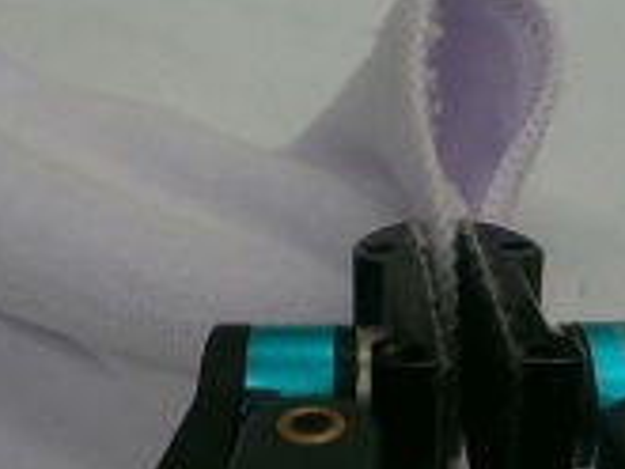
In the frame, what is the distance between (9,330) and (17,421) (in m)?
0.026

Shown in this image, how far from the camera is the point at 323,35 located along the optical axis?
0.254 m

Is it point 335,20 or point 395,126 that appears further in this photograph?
point 335,20

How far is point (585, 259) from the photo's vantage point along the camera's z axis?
183 mm

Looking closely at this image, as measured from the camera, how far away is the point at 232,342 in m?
0.087

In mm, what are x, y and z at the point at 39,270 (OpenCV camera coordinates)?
(-55, 7, 168)

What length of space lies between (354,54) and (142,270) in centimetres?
11.2

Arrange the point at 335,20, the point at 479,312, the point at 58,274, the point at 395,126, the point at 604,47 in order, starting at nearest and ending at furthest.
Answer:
1. the point at 479,312
2. the point at 395,126
3. the point at 58,274
4. the point at 604,47
5. the point at 335,20

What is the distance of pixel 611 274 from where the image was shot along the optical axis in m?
0.179

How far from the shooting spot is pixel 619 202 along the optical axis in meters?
0.192

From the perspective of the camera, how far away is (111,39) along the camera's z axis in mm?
273

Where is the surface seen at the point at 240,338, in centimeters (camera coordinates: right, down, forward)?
(-0.8, 1.1, 8.8)

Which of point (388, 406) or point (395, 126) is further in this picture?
point (395, 126)

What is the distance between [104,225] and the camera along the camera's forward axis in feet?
0.548

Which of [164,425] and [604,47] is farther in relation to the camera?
[604,47]

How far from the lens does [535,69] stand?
14.8cm

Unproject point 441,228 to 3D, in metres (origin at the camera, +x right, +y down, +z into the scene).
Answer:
(0.018, -0.001, 0.115)

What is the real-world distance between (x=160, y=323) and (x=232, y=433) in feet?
0.293

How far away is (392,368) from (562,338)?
1.7 centimetres

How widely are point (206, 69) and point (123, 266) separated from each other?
10.7 cm

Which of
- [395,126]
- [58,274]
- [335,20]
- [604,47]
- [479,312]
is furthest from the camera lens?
[335,20]

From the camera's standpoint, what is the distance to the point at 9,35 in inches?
11.26

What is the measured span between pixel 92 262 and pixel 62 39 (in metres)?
0.140
